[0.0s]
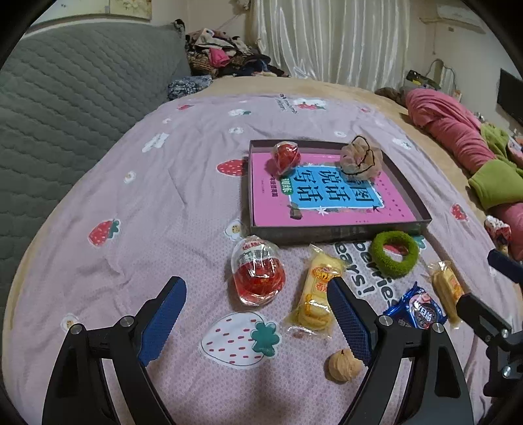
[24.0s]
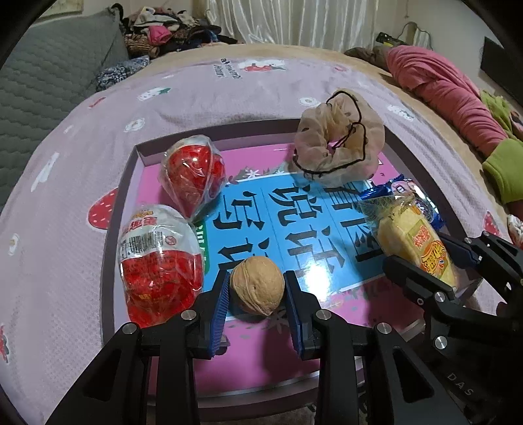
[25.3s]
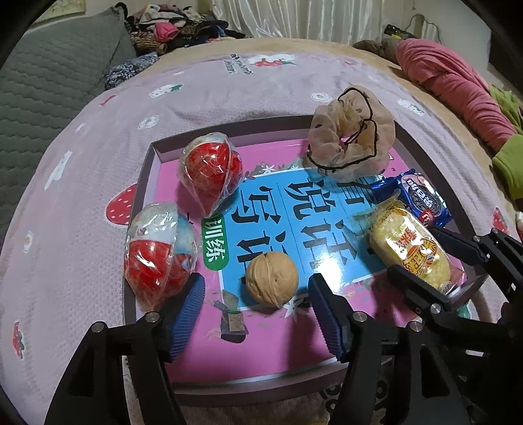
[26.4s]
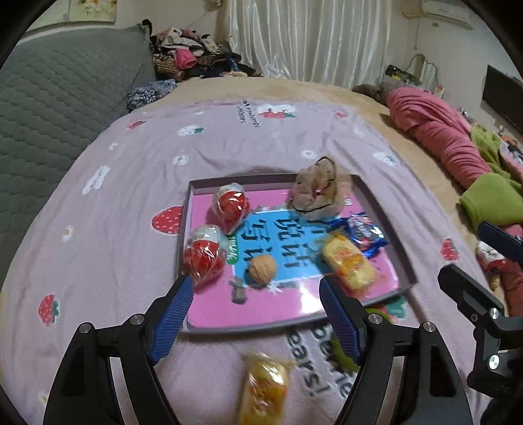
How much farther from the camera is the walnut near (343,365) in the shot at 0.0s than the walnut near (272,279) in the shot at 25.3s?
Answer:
1.1 inches
